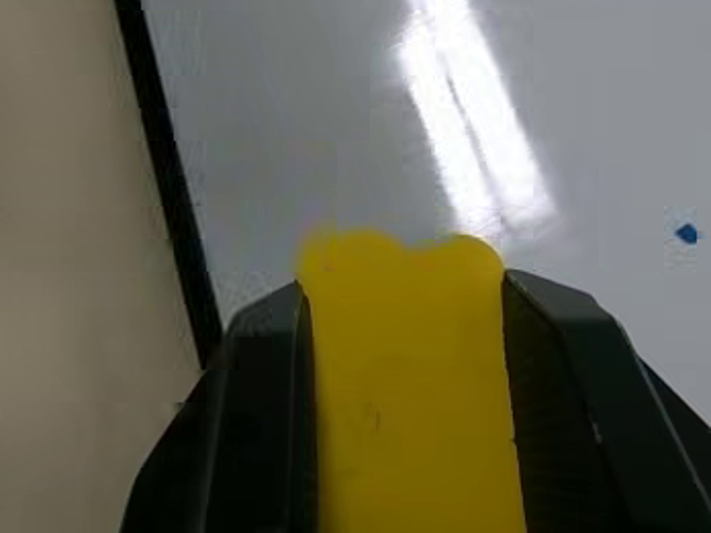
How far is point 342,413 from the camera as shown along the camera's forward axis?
8.9 centimetres

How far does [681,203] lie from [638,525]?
84mm

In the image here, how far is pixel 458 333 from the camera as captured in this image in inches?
3.65

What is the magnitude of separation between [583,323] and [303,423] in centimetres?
2.9

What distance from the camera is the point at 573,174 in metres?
0.136

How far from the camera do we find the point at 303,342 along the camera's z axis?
85 mm

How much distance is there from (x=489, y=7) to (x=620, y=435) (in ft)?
0.317

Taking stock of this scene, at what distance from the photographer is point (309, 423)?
75 mm

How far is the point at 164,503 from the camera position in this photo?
0.066 meters

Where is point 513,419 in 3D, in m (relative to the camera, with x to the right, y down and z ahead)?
(0.017, 0.017, 0.090)

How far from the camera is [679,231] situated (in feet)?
0.437

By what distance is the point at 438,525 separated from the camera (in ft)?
0.274

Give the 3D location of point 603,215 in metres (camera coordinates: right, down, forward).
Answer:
(0.041, -0.009, 0.134)

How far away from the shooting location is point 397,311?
0.306ft

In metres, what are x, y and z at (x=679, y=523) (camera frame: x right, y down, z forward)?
(0.025, 0.020, 0.063)
